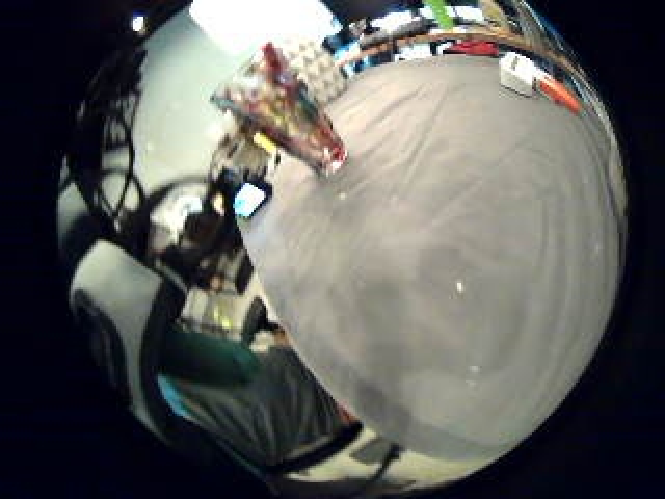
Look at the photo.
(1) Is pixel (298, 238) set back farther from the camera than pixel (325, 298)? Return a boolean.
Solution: true
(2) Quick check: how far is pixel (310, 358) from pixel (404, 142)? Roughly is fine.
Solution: 314 millimeters
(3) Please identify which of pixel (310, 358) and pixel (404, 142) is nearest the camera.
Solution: pixel (310, 358)
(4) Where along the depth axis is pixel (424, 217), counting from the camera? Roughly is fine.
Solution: 155 millimeters
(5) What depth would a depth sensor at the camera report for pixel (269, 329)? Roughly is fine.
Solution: 538 millimeters
